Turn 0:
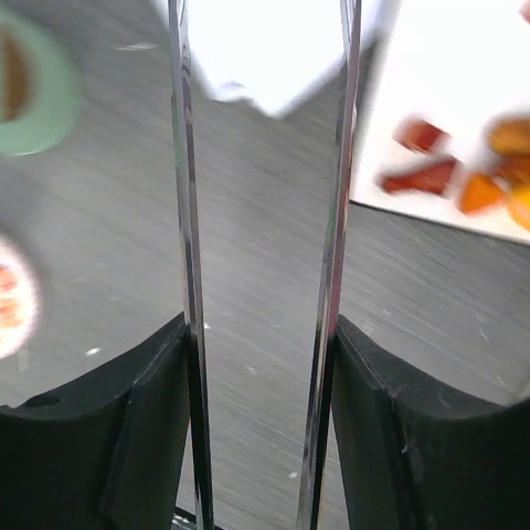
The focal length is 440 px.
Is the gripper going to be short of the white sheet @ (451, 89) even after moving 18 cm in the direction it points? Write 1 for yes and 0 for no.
1
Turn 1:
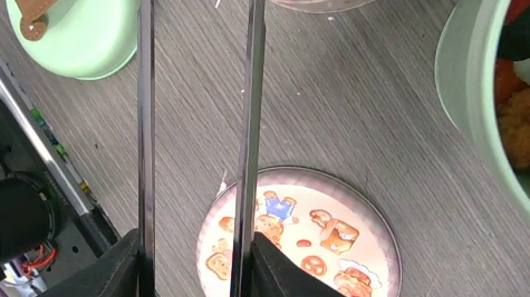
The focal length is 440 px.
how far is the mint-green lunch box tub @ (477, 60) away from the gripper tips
9.5 cm
